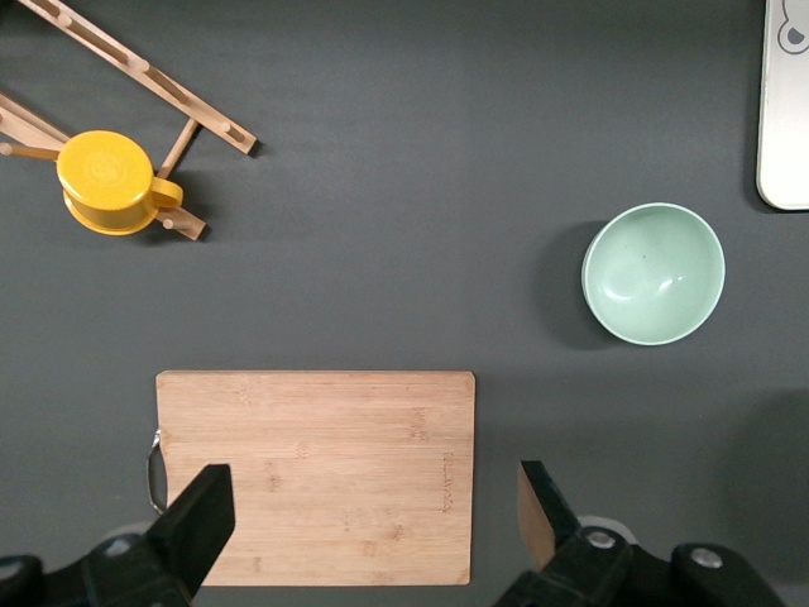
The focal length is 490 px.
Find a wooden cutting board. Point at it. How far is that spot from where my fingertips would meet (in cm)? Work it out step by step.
Where the fingertips would meet: at (377, 494), depth ~ 16.4 cm
Wooden cutting board: at (349, 462), depth ~ 51.9 cm
Forward = object depth - fingertip depth = 51.9 - 16.4 = 35.5 cm
Right of the fingertips ~ -5.2 cm
Down from the fingertips ~ 10.0 cm
Distance = sqrt(forward**2 + right**2 + down**2) = sqrt(35.5**2 + (-5.2)**2 + 10.0**2) = 37.2 cm
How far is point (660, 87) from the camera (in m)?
0.49
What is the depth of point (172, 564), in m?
0.11
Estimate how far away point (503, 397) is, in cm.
52.5
